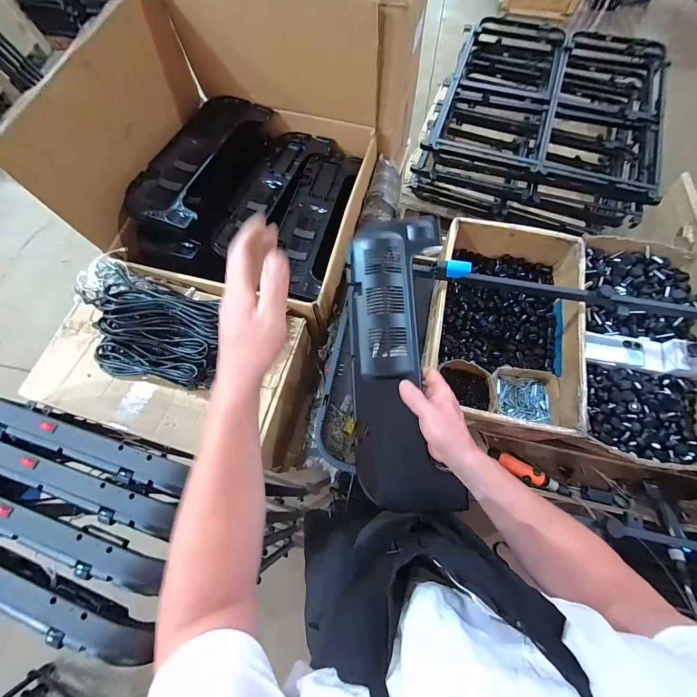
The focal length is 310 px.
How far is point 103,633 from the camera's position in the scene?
1.377 ft

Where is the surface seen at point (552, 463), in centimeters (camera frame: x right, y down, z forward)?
(54.0, 30.3, 82.4)

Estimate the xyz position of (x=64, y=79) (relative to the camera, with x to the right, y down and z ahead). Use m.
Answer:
(-0.517, -0.488, 0.566)

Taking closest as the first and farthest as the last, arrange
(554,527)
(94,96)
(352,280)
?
(554,527)
(352,280)
(94,96)

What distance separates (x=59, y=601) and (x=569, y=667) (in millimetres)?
595

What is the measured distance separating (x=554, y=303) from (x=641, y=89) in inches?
77.11

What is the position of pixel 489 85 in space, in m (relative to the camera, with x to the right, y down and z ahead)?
(0.945, -1.765, 2.088)

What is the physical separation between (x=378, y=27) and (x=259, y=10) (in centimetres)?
27.1

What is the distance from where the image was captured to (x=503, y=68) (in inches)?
76.28

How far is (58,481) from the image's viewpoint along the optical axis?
0.47 metres

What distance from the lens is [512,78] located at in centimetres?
195.7

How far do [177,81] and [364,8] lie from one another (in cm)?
51.3

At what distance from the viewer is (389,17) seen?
64.6 centimetres

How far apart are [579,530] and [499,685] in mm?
238

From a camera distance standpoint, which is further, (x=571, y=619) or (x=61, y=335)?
(x=61, y=335)

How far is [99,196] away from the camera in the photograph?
693mm

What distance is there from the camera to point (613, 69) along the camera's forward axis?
1842mm

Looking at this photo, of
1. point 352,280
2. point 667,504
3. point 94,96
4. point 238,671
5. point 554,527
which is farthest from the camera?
point 667,504

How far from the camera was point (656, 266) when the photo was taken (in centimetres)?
85.6

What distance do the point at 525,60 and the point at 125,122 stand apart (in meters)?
2.29

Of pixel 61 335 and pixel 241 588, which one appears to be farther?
pixel 61 335

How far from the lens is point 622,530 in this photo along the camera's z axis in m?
0.53

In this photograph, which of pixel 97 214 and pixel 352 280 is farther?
pixel 97 214
